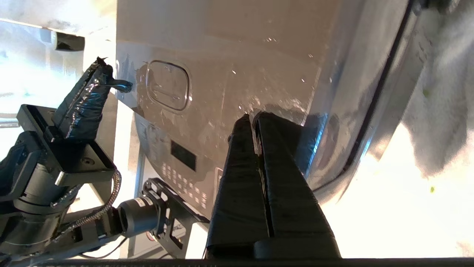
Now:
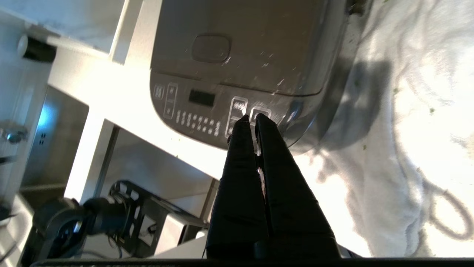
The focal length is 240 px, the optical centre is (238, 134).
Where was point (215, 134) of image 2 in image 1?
[203, 206]
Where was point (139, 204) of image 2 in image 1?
[169, 206]
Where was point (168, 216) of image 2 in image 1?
[194, 222]
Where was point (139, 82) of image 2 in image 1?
hidden
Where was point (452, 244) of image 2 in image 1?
out of view
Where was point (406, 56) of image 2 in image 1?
out of view
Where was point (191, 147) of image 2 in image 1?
hidden
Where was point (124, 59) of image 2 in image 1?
hidden
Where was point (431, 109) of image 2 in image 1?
out of view
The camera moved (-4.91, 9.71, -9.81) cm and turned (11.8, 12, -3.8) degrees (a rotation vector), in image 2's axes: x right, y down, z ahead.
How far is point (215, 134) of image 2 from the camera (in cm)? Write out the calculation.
Same point in image 1: (203, 206)
Lens distortion: small
With the camera's turn undone = (203, 206) rotated by (-11.8, -12, 3.8) degrees = (136, 266)
Parallax in y = 266 - 134 = 132 px
Pixels from centre = 266 - 134 = 132 px
Depth = (focal length * move down - pixels from centre * move ahead) / parallax = (240 * 9.71 - 132 * (-9.81)) / 132 = (2330.4 - (-1294.92)) / 132 = 3625.32 / 132 = 27.5 cm
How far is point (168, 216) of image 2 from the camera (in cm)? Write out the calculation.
Same point in image 1: (194, 222)
Lens distortion: small
With the camera's turn undone = (194, 222) rotated by (-11.8, -12, 3.8) degrees = (122, 287)
Parallax in y = 287 - 216 = 71 px
Pixels from centre = 287 - 134 = 153 px
Depth = (focal length * move down - pixels from centre * move ahead) / parallax = (240 * 9.71 - 153 * (-9.81)) / 71 = (2330.4 - (-1500.93)) / 71 = 3831.33 / 71 = 54.0 cm
